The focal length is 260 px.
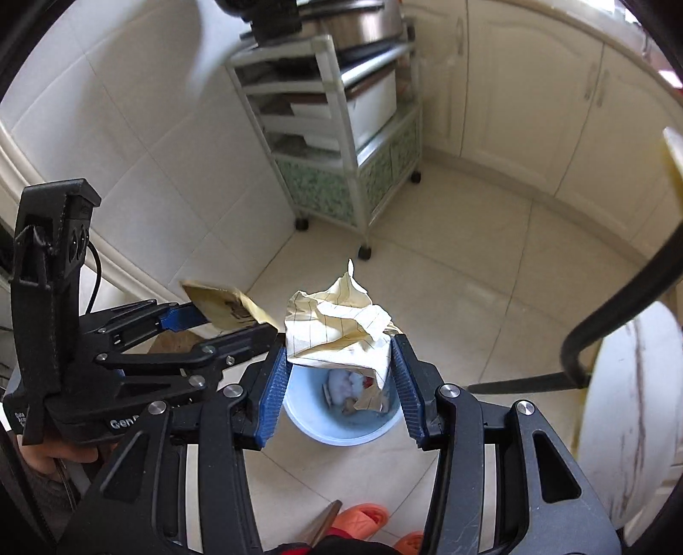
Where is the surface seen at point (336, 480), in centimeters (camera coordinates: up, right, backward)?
(-55.2, -0.6, -54.8)

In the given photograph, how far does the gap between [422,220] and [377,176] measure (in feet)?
0.88

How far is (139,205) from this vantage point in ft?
1.44

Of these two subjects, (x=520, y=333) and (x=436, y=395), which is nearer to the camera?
(x=436, y=395)

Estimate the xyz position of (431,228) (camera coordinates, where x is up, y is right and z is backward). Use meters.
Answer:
(0.153, 0.311, -0.836)

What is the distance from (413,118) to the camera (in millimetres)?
696

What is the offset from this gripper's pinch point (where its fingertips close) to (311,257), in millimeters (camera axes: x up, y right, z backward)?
(93, -91, -730)

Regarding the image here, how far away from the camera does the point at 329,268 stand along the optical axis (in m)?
0.83

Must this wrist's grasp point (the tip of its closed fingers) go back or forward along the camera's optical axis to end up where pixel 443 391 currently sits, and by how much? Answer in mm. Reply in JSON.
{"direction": "back", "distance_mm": 52}

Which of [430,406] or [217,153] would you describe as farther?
[217,153]

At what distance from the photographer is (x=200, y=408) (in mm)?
72

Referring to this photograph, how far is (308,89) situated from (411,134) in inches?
17.62

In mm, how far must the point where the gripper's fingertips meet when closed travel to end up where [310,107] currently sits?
513

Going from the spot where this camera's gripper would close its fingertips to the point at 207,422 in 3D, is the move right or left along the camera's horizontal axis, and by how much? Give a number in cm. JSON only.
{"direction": "left", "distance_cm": 4.0}

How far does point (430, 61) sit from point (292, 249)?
0.80 m

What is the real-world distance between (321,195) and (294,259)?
0.25 meters

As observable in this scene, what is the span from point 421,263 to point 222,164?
2.097 feet

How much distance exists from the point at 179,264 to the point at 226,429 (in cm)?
66.4

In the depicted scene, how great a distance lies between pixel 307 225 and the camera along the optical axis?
2.966ft

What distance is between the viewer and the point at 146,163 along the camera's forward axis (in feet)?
1.35

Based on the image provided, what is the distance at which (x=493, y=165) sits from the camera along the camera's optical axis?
794 millimetres

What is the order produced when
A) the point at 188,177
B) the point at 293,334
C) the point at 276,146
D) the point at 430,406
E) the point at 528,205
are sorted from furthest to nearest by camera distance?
the point at 528,205
the point at 276,146
the point at 188,177
the point at 293,334
the point at 430,406

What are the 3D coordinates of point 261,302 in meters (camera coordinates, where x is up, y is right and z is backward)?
(-0.091, -0.250, -0.823)

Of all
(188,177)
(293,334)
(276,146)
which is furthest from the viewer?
(276,146)

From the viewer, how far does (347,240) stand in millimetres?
862

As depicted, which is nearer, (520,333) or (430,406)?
(430,406)

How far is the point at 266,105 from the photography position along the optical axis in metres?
0.53
